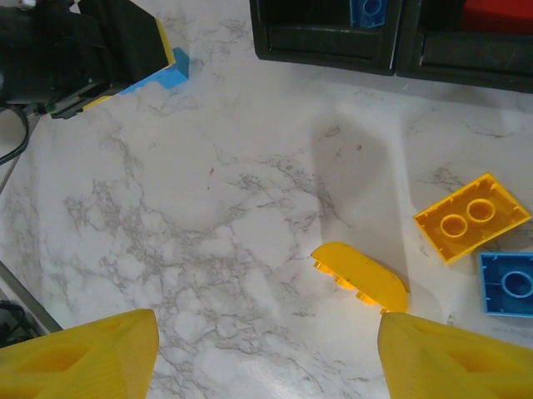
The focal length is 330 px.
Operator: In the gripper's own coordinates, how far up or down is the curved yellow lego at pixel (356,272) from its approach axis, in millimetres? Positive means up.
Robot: -45
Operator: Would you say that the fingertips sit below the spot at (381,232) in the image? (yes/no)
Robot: yes
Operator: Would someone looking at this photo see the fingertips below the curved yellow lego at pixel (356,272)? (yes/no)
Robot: yes
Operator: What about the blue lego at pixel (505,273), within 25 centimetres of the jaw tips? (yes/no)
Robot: yes
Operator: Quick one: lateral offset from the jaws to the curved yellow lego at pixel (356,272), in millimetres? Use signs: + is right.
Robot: +51
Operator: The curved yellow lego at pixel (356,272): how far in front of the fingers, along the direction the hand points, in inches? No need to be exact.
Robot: 3
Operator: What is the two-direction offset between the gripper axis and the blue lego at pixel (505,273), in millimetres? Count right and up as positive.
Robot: [+121, -31]
